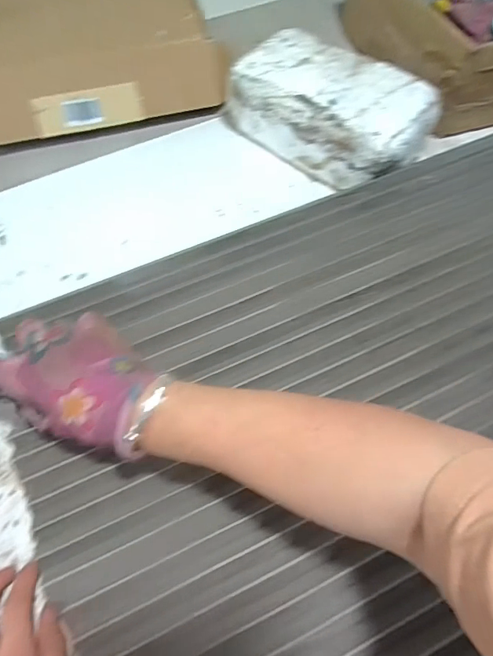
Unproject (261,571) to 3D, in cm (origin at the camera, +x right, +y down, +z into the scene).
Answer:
(1.1, 17.5, 32.2)

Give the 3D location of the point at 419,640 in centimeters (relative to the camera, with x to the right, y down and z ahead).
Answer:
(11.0, 19.9, 28.5)

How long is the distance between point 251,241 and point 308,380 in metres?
0.163

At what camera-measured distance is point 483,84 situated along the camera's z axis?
564 mm

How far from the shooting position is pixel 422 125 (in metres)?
0.513

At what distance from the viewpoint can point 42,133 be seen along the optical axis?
621mm

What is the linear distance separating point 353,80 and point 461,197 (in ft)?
0.611

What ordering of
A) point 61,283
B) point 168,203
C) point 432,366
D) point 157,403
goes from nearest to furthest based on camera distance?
point 157,403 < point 432,366 < point 61,283 < point 168,203

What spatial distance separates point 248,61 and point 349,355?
0.397 m

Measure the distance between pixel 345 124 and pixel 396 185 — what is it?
91 millimetres

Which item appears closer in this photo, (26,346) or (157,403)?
(157,403)

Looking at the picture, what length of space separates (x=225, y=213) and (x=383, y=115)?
213 mm

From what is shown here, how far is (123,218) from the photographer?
1.875 feet

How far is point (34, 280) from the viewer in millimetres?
525

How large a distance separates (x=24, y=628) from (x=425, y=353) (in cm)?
38.6

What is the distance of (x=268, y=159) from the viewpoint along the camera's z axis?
1.994 feet

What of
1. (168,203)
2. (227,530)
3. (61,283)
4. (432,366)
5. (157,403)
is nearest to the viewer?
(157,403)

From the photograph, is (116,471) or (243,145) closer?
(116,471)

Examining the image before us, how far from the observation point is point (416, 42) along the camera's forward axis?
60.7 cm

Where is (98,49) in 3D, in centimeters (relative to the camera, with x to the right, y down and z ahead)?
(-19.9, -37.5, 60.3)

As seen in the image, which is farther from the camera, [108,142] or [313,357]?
[108,142]

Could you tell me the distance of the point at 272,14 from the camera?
789 mm

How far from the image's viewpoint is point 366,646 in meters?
0.295
